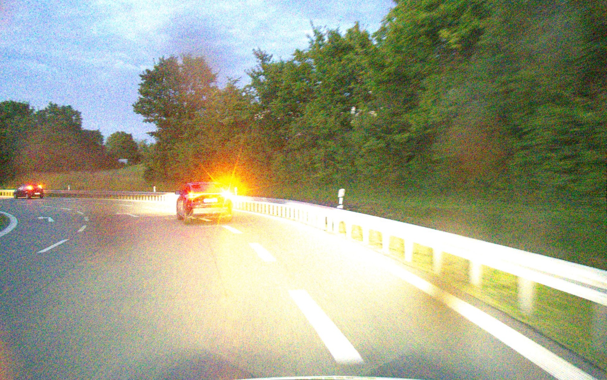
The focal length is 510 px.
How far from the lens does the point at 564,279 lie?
17.7ft

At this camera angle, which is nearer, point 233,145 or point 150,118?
point 233,145

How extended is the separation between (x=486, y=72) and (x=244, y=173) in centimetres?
2534

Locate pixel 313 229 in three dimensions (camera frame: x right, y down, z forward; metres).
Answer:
(0.16, 1.34, 16.95)

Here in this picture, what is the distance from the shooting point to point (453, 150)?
1671cm

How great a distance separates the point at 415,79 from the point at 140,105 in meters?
34.8

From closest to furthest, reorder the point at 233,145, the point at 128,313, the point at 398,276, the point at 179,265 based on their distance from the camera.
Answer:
the point at 128,313
the point at 398,276
the point at 179,265
the point at 233,145

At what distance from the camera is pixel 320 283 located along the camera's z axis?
8154 millimetres

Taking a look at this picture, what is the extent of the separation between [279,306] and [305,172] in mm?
23797

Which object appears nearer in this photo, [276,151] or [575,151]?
[575,151]

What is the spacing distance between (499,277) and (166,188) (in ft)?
136

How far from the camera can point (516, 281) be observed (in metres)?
8.13

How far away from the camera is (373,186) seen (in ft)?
72.2

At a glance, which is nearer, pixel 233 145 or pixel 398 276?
pixel 398 276

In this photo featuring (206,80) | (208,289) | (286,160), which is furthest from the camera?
(206,80)

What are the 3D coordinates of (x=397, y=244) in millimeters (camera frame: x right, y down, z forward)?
(2229, 1375, 12819)

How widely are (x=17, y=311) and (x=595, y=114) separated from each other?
33.0 feet

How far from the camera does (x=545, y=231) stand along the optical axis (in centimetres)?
971

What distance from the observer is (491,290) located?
739cm

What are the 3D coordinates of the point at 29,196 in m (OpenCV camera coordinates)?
(-29.89, 1.01, 54.71)

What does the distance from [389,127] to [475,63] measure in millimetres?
5506

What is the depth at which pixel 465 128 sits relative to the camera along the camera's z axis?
16.6m

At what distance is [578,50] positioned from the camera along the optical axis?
1042 centimetres
